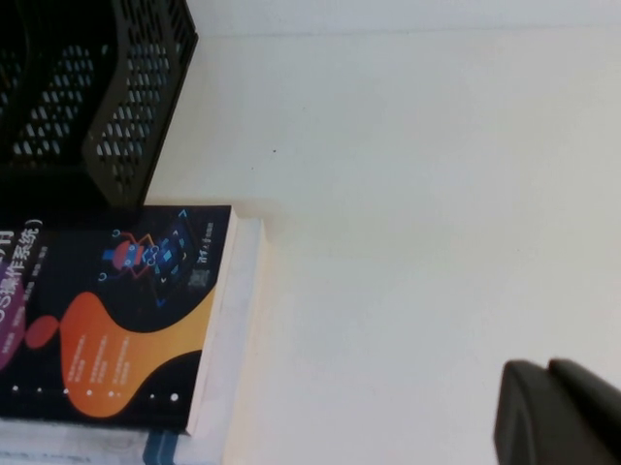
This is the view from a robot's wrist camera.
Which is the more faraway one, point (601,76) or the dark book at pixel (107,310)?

point (601,76)

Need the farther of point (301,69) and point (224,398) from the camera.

point (301,69)

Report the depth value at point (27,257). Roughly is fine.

45 centimeters

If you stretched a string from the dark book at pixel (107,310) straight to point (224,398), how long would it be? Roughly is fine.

11 centimeters

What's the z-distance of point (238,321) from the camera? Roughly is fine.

42 centimeters

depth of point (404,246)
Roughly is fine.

47 centimeters

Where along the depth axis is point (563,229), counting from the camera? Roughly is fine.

46 centimeters

